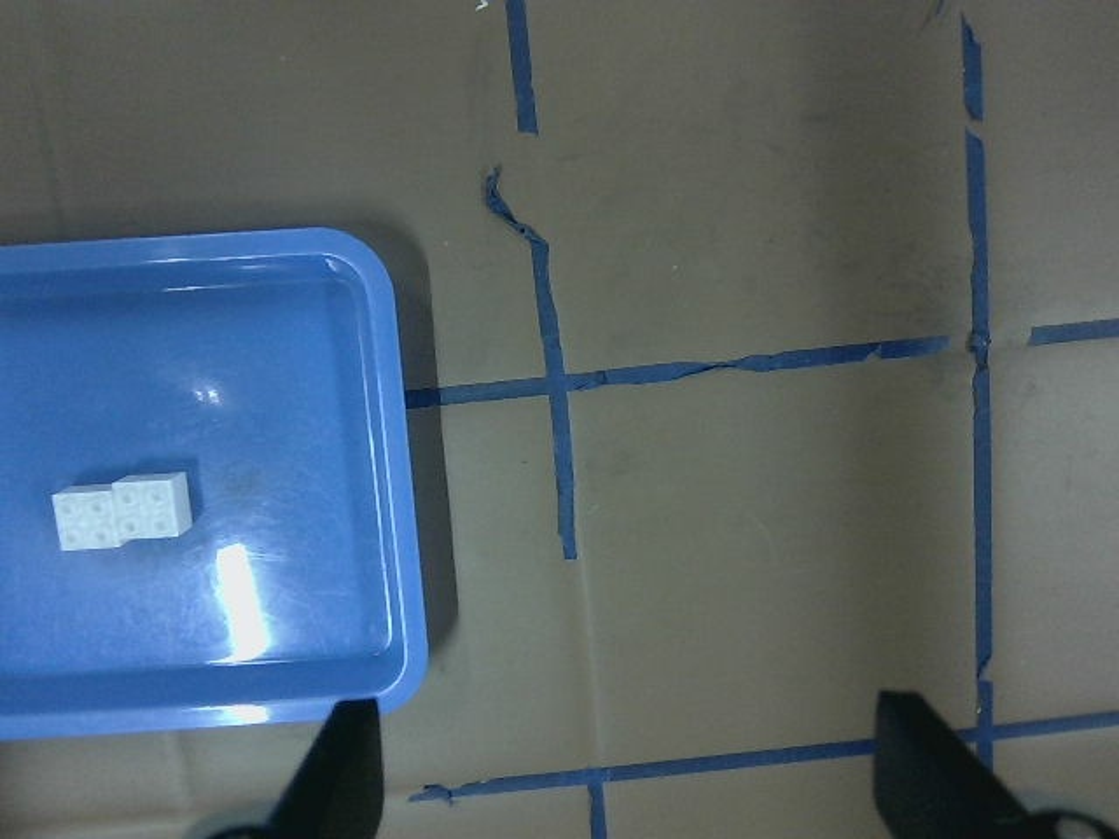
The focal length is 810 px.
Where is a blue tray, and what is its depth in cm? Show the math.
Position in the image: (231, 359)
Endpoints: (185, 236), (215, 724)
Size in pixels = sqrt((215 - 185)^2 + (724 - 236)^2) = 489 px
True size: about 26.4 cm
Depth = focal length * true size / size in pixels = 810 * 26.4 / 489 = 43.7 cm
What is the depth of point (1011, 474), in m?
0.467
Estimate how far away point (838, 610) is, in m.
0.478
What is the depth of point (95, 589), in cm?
46.5
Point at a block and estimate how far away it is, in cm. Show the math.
Position in the image: (83, 511)
Endpoints: (81, 487), (91, 547)
Size in pixels = sqrt((91 - 81)^2 + (547 - 487)^2) = 61 px
True size: about 3.4 cm
Depth = focal length * true size / size in pixels = 810 * 3.4 / 61 = 45.1 cm
